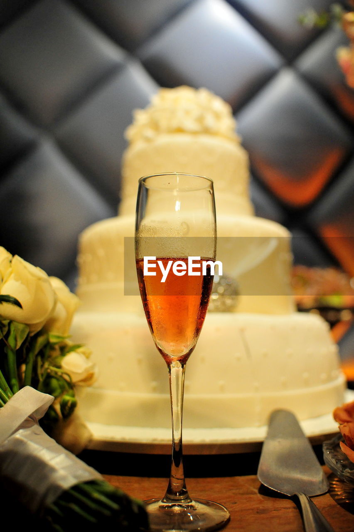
(1) how long is the thing, the cake bottom tier at (213, 371)
[A] 47 centimetres [B] 85 centimetres [C] 153 centimetres [D] 26 centimetres
Solution: [D] 26 centimetres
(2) how long is the thing, the glass stem at (177, 456)
[A] 16 centimetres [B] 10 centimetres
Solution: [B] 10 centimetres
(3) how long is the thing, the rose colored wine
[A] 2 centimetres [B] 8 centimetres [C] 1 centimetre [D] 4 centimetres
Solution: [B] 8 centimetres
(4) Test: the rose colored wine width greater than 2 centimetres?
[A] Yes [B] No
Solution: [A] Yes
(5) Calculate the distance from the cake bottom tier at (213, 371) to the rose colored wine at (175, 307).
[A] 9 centimetres [B] 75 centimetres [C] 37 centimetres [D] 19 centimetres
Solution: [D] 19 centimetres
(6) From this vantage point, how far off is the cake bottom tier at (213, 371)?
[A] 36 centimetres [B] 60 centimetres [C] 100 centimetres
Solution: [B] 60 centimetres
